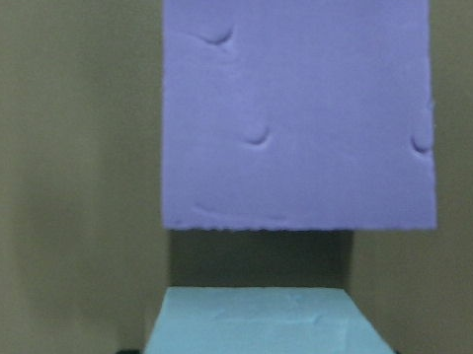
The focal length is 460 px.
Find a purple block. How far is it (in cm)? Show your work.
Location: (297, 115)
Endpoints: (164, 97), (431, 97)
Size in the image = 431 - 164 = 267 px
Physical size ~ 6.0 cm
Distance = focal length * physical size / size in the image = 460 * 6.0 / 267 = 10.3 cm
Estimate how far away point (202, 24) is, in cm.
10.4
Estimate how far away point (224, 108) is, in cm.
10.2
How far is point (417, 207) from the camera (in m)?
0.100
